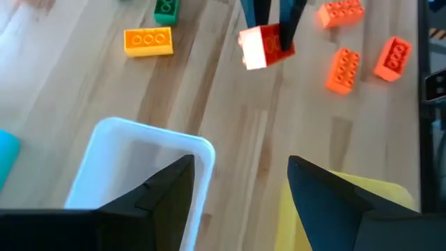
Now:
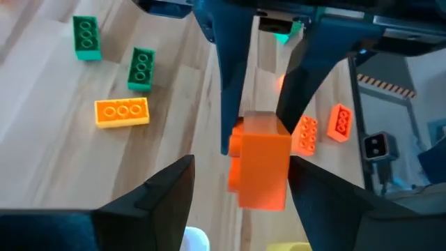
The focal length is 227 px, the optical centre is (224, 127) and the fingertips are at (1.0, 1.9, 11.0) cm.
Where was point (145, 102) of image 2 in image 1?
[169, 32]
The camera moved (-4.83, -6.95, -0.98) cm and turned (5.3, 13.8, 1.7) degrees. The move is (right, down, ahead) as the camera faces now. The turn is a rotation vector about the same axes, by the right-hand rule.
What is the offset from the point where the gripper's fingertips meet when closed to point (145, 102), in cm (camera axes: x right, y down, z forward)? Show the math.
In image 1: (169, 32)
Lens distortion: small
Corrected for the turn = (169, 32) rotated by (-5.3, -13.8, -1.7) degrees = (107, 51)
Disparity in y = 51 - 102 = -51 px
Pixels from centre = 51 - 127 = -76 px
Depth = (focal length * move down - pixels from centre * move ahead) / disparity = (227 * (-6.95) - (-76) * (-0.98)) / (-51) = (-1577.65 - 74.48) / (-51) = -1652.13 / (-51) = 32.4 cm
Right of the camera = (x - centre x) * depth / focal length = (145 - 224) * 32.4 / 227 = -11.3 cm
Down from the camera = (y - centre y) * depth / focal length = (102 - 127) * 32.4 / 227 = -3.6 cm
From the fingertips = (right, down, depth) - fingertips = (-11.3, -3.6, 32.4) - (1.0, 1.9, 11.0) = (-12.3, -5.5, 21.4) cm
If I closed now, would that point be between the fingertips? no
